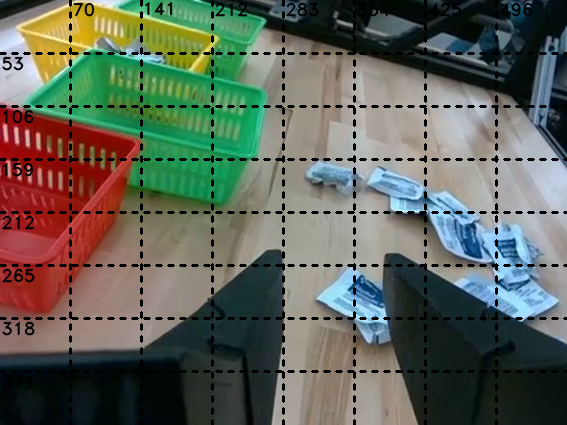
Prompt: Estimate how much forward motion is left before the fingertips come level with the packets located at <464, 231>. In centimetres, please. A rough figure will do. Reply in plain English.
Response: 24 cm from the fingertips.

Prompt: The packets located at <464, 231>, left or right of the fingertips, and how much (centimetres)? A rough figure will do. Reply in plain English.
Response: Maybe 13 cm right.

